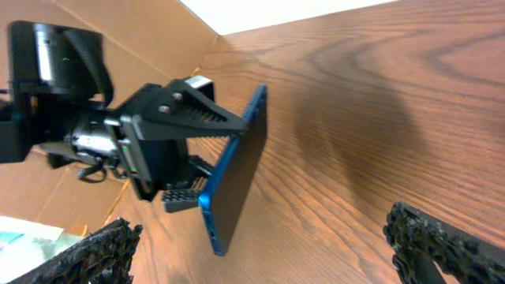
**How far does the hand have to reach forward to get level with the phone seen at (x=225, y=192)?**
~7 cm.

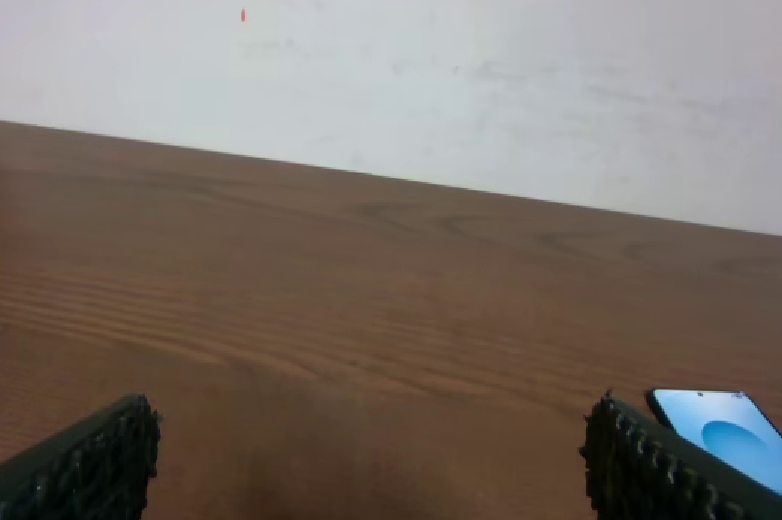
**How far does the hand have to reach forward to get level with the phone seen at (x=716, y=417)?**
~17 cm.

